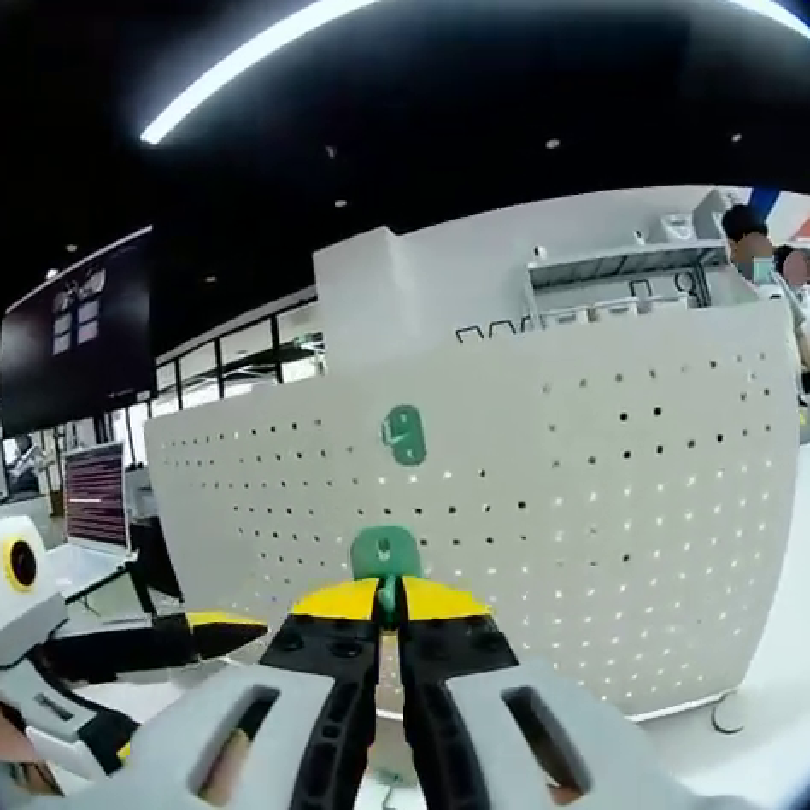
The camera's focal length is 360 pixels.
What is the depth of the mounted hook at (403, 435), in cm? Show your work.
Real size ≈ 4.4 cm
Edges: (399, 406), (407, 465)
Size in pixels = sqrt((407 - 399)^2 + (465 - 406)^2) = 60 px
Depth = focal length * real size / size in pixels = 360 * 4.4 / 60 = 26.4 cm
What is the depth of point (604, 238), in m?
2.111
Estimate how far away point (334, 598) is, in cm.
8.8
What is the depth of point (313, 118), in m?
1.669
